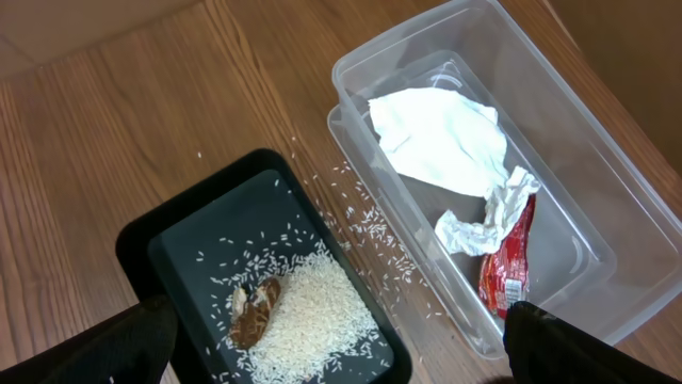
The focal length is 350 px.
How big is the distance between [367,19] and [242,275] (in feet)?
1.175

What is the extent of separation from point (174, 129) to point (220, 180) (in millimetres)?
95

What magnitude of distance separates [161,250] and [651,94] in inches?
23.30

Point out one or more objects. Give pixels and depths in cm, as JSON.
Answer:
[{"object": "black tray", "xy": [203, 230], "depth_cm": 37.7}]

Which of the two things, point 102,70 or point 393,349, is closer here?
point 393,349

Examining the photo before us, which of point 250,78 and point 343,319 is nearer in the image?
point 343,319

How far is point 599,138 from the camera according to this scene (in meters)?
0.330

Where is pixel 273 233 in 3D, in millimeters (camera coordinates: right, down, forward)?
(-76, 43, 379)

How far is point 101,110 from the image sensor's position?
1.352 ft

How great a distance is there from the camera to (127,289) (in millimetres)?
363

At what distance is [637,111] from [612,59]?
0.073 metres

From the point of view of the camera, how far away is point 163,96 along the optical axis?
42.0 centimetres

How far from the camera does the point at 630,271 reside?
0.352 m

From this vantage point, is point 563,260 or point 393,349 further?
point 563,260

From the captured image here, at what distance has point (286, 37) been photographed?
44.6 centimetres

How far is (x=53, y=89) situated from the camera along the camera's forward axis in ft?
1.368

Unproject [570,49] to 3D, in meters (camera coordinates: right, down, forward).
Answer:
(0.306, -0.193, 0.459)

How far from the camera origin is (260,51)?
0.439m
